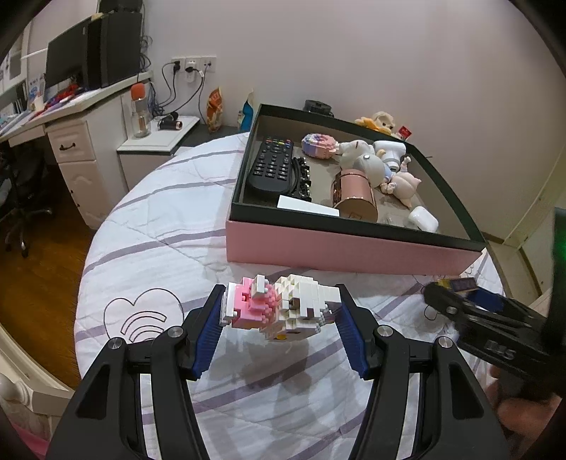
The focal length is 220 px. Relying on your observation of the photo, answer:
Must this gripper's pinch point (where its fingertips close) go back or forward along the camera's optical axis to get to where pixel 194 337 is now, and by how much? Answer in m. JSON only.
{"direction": "back", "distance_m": 0.063}

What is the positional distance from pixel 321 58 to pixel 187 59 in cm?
65.7

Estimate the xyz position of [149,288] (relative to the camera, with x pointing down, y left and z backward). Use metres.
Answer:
(0.041, 0.094, -0.137)

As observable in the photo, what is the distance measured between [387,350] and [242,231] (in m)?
0.113

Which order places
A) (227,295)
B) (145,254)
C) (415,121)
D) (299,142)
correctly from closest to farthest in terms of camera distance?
(227,295)
(145,254)
(299,142)
(415,121)

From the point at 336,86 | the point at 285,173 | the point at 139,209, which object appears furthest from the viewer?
the point at 336,86

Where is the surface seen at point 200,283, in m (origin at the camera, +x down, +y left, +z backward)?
(0.038, 0.056, -0.150)

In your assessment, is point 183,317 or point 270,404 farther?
point 183,317

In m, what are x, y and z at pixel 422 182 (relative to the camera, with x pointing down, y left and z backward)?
(-0.082, -0.238, -0.294)

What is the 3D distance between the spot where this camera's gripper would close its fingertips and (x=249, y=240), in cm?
4.2

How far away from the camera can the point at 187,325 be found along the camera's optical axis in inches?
2.94

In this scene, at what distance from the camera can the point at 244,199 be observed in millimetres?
209

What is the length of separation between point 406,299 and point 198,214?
21.1 cm

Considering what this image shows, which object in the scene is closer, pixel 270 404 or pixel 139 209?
pixel 270 404

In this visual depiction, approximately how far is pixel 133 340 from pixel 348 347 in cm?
13.2

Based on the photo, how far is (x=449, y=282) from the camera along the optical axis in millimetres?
141

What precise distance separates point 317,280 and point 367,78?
1.126 m

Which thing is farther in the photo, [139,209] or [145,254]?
[139,209]

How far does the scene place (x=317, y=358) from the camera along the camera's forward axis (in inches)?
5.07

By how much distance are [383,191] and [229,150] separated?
0.726 feet

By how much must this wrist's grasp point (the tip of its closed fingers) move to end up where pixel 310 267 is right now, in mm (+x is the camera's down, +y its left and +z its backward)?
(-6, -27, -45)

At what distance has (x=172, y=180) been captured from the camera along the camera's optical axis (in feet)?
0.713

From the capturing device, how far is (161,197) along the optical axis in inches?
7.75

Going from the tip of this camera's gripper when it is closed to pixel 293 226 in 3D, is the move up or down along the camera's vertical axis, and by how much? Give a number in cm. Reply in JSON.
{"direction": "up", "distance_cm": 3.9}

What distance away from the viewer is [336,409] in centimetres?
10.4

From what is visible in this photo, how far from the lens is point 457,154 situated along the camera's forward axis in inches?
41.17

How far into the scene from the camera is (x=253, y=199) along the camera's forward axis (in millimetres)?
212
